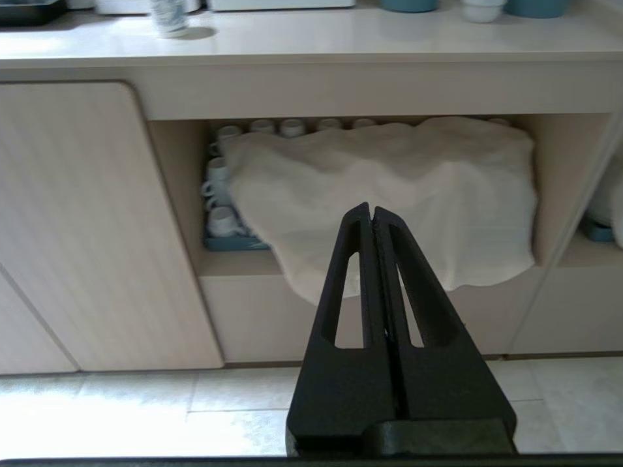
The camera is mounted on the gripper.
depth at the surface at x=400, y=22 - 0.750 m.
further back: the surface at x=158, y=23 or the surface at x=104, y=288 - The surface at x=104, y=288.
lens-to-surface at x=581, y=298 distance - 1.017 m.
camera depth of the surface at x=586, y=420 - 1.079 m.
the surface at x=17, y=337 distance to camera - 1.107 m.
distance between the surface at x=400, y=22 and the surface at x=586, y=420 - 1.103 m.
